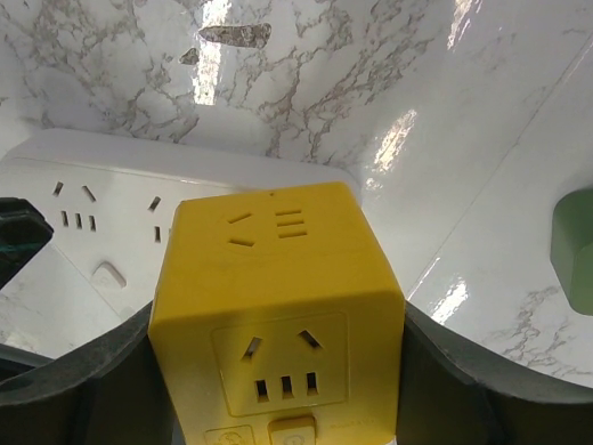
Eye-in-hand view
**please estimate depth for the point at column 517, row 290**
The depth is 22.3 centimeters.

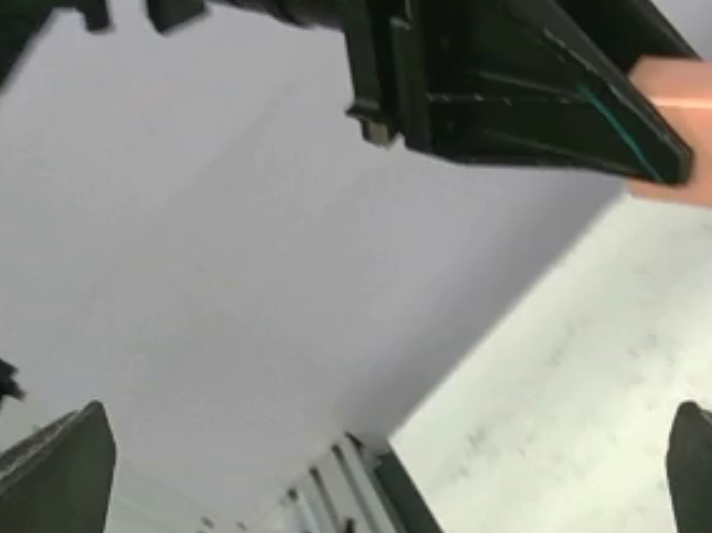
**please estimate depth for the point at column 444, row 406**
The depth is 83.8 centimeters.

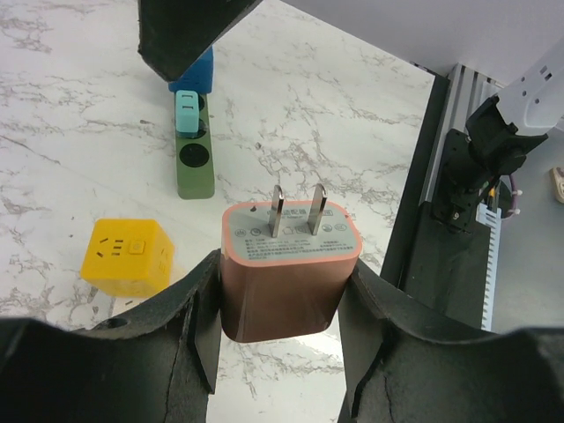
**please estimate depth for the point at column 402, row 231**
The depth is 50.2 centimeters.

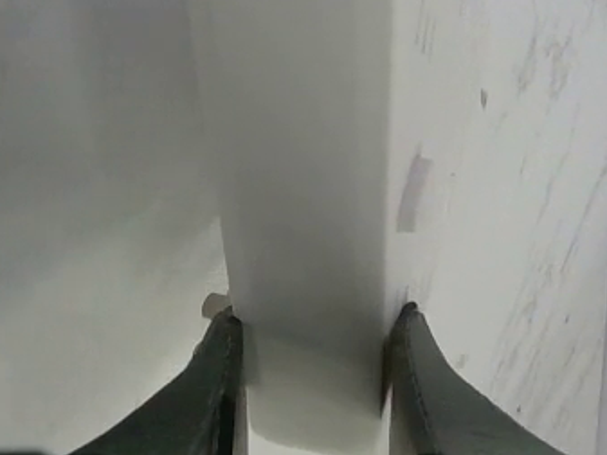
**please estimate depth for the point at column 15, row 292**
The depth is 14.6 centimeters.

